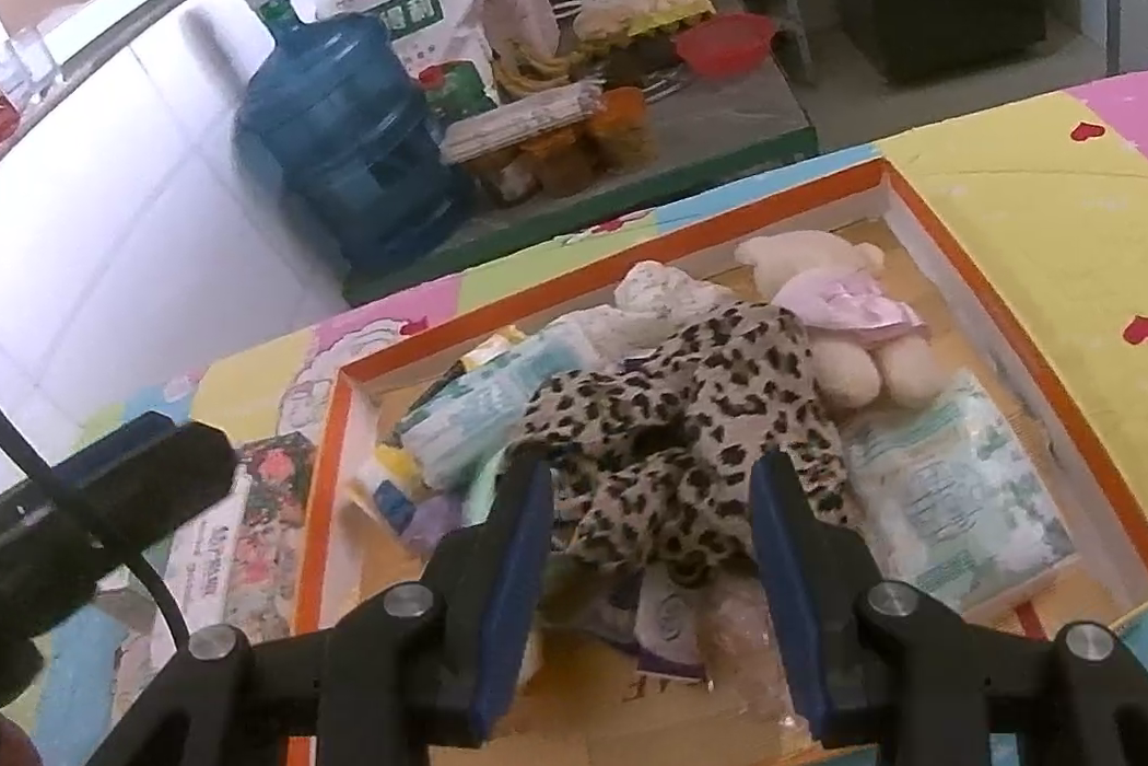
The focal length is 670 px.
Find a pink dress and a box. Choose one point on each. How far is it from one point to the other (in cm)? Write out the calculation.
Pink dress: pixel (840, 318), depth: about 21.1 cm
Box: pixel (1019, 350), depth: about 21.7 cm
Offset in the image plane: about 7.3 cm
Depth offset = 21.7 - 21.1 = 0.6 cm
Distance = sqrt(offset in the image plane^2 + depth offset^2) = sqrt(7.3^2 + 0.6^2) = 7.3 cm
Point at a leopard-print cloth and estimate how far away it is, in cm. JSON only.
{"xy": [665, 406], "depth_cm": 19.1}
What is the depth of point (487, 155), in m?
1.011
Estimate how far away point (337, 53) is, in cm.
85.6
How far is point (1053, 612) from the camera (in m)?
0.168
